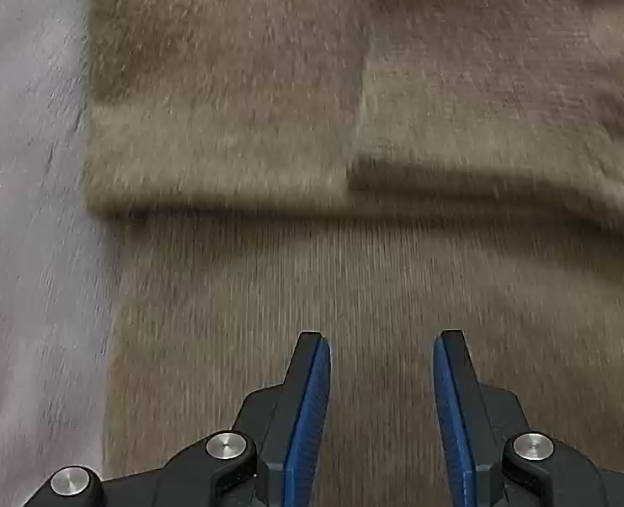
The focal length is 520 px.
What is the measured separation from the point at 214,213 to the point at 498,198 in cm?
8.3

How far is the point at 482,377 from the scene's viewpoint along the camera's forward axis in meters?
0.14

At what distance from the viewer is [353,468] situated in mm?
138

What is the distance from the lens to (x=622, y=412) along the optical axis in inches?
5.43

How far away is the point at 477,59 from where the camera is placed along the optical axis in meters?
0.15

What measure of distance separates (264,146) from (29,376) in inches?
4.27

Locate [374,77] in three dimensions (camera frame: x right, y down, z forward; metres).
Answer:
(0.018, -0.053, 0.150)

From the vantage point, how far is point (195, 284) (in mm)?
148

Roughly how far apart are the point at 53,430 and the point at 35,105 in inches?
4.28

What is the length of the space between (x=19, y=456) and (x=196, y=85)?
0.454ft

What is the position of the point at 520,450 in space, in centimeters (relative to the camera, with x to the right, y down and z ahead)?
(3.2, 3.2, 7.5)

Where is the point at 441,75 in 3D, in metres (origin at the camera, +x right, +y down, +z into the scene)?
(0.039, -0.055, 0.150)

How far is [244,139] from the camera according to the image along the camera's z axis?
5.96 inches

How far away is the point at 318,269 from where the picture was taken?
145 mm

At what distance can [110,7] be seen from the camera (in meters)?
0.16

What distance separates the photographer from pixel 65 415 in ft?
0.49

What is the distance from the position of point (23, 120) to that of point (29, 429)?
0.341 feet

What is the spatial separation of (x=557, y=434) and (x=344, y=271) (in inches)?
3.21
